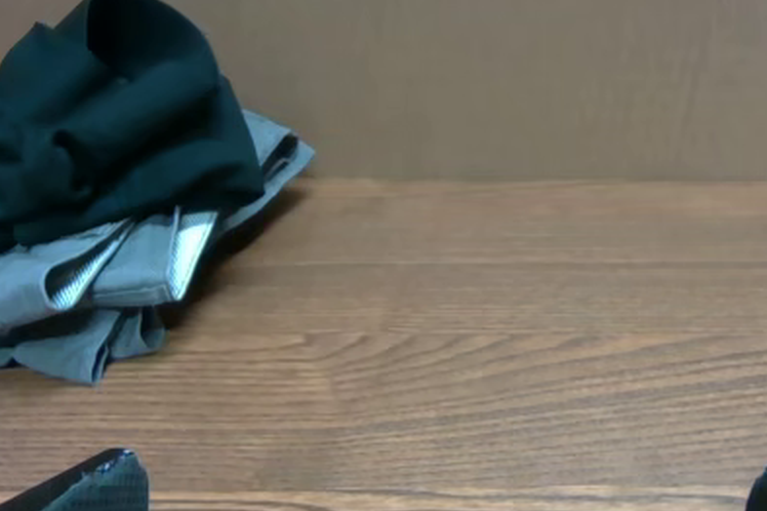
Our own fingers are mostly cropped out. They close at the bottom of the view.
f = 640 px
From the camera, how far is the black shirt at [59, 133]? (Unit: inches) Answer: 14.1 inches.
From the camera, how far is the grey garment at [2, 309]? (Unit: inches) Answer: 13.2 inches.
Is the grey garment at [2, 309] further left than the gripper is? True or false? Answer: True.
